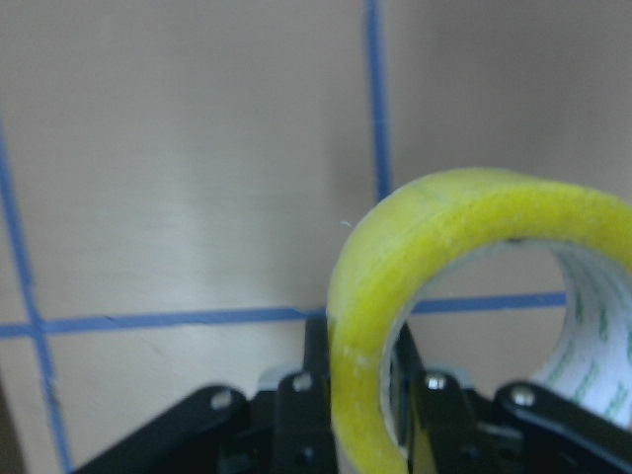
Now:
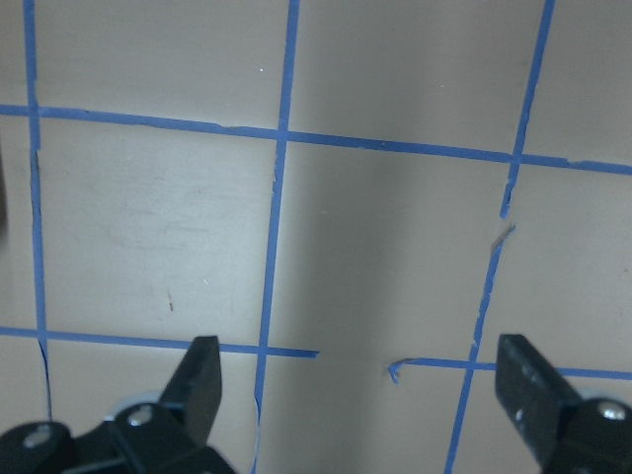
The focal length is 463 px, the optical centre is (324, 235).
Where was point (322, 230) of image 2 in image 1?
hidden
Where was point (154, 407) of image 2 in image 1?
on the gripper
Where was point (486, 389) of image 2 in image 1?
out of view
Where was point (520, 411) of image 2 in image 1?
on the gripper
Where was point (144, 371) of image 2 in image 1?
out of view
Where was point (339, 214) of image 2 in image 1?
hidden
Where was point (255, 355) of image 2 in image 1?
out of view
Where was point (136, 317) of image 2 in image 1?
out of view
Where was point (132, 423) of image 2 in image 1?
on the gripper
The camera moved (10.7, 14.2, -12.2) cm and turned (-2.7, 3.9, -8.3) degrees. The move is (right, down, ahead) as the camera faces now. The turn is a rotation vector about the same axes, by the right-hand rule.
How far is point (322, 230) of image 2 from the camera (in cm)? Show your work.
In image 1: hidden, so can't triangulate
Depth by eye ≈ 47.9 cm
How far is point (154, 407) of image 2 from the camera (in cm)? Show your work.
In image 1: it moves with the camera, so can't triangulate
Depth by eye ≈ 10.5 cm
